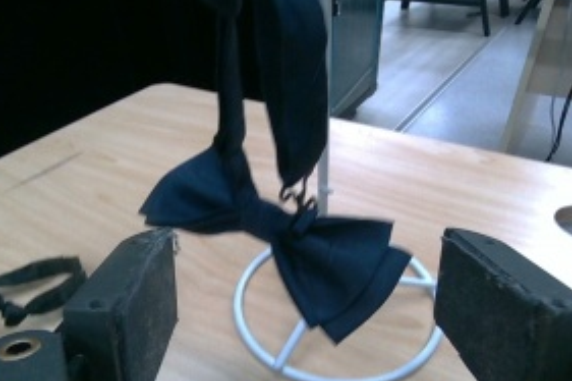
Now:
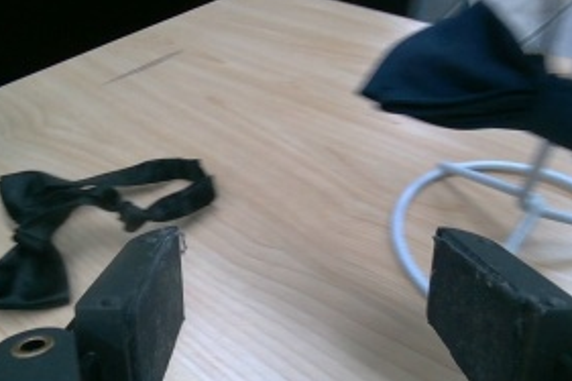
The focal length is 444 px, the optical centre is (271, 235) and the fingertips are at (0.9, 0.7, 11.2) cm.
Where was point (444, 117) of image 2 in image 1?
[197, 228]
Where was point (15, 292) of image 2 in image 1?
out of view
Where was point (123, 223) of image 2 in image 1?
[4, 320]
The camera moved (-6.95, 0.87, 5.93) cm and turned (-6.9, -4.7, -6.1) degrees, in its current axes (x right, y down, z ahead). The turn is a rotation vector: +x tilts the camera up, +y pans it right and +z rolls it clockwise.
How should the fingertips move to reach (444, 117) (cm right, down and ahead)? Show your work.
Same point in image 1: (197, 228)
Lens distortion: small
Corrected for the turn = (197, 228) rotated by (6.9, 4.7, 6.1) degrees = (237, 169)
Shift in x = 237 - 444 = -207 px
Pixels from centre = 237 - 271 = -34 px
Depth = (focal length · move right - pixels from centre · move ahead) / shift = (444 · (-6.95) - (-34) · 5.93) / (-207) = (-3085.8 - (-201.62)) / (-207) = -2884.18 / (-207) = 13.9 cm
Right of the camera = (x - centre x) · depth / focal length = (444 - 271) · 13.9 / 444 = 5.4 cm
Down from the camera = (y - centre y) · depth / focal length = (117 - 235) · 13.9 / 444 = -3.7 cm
From the fingertips = (right, down, depth) - fingertips = (5.4, -3.7, 13.9) - (0.9, 0.7, 11.2) = (4.5, -4.4, 2.7) cm
Between the fingers? no
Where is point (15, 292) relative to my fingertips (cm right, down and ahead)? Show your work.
Same point in image 1: out of view, so can't triangulate
Depth by eye ≈ 21.3 cm
Right of the camera = (x - centre x) · depth / focal length = (15 - 271) · 21.3 / 444 = -12.3 cm
Down from the camera = (y - centre y) · depth / focal length = (292 - 235) · 21.3 / 444 = 2.7 cm
From the fingertips = (right, down, depth) - fingertips = (-12.3, 2.7, 21.3) - (0.9, 0.7, 11.2) = (-13.2, 2.0, 10.1) cm
Between the fingers? no
